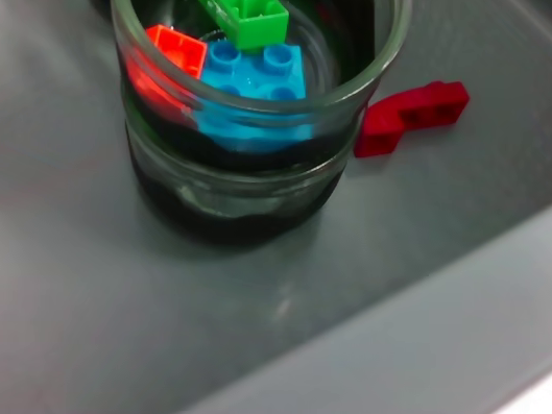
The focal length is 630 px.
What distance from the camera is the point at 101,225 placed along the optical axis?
220 mm

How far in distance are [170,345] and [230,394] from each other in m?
0.02

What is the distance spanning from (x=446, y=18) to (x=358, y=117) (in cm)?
13.9

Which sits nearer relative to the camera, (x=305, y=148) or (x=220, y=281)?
(x=305, y=148)

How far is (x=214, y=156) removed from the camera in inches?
6.72

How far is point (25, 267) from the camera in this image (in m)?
0.21

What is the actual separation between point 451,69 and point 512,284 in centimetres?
10.0

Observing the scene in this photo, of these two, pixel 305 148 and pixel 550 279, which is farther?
pixel 550 279

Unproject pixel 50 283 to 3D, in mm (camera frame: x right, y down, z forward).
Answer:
(-74, 25, 208)

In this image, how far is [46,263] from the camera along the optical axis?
0.692 feet

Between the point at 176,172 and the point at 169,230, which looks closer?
the point at 176,172

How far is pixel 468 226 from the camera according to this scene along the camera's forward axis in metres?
0.24

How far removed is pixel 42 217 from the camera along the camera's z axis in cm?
21.9

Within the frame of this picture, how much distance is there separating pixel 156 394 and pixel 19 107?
0.12 meters

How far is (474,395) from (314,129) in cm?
10.9

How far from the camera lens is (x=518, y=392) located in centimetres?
21.5

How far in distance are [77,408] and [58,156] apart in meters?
0.09

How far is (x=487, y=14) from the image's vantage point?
0.985 feet

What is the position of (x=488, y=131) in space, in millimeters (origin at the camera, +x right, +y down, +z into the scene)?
(87, -31, 265)

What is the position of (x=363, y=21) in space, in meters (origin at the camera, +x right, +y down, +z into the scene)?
(0.025, -0.054, 0.186)

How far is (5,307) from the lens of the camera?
0.662 ft
